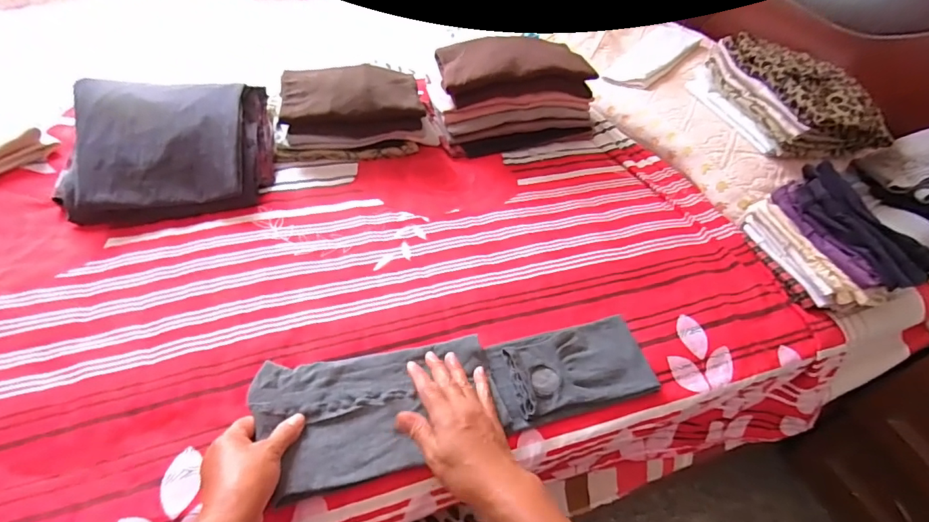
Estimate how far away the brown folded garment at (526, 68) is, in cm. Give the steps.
Edges: (441, 85), (596, 72)
Real span: about 28.0 cm
Span in pixels = sqrt((596 - 441)^2 + (85 - 72)^2) = 156 px
Focal length: about 480 px
Depth = focal length * real span / span in pixels = 480 * 28.0 / 156 = 86.2 cm
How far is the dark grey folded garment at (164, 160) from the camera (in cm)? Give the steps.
Edges: (59, 176), (273, 176)
Real span: about 31.9 cm
Span in pixels = 273 - 59 = 214 px
Depth = focal length * real span / span in pixels = 480 * 31.9 / 214 = 71.6 cm
